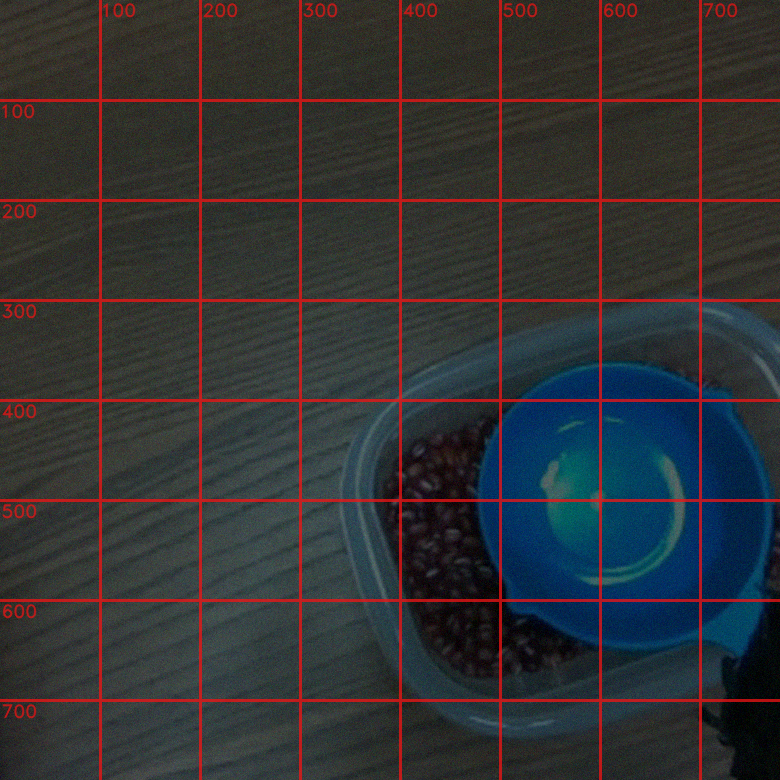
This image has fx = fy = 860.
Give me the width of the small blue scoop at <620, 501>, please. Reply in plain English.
Best guess: 8.8 cm.
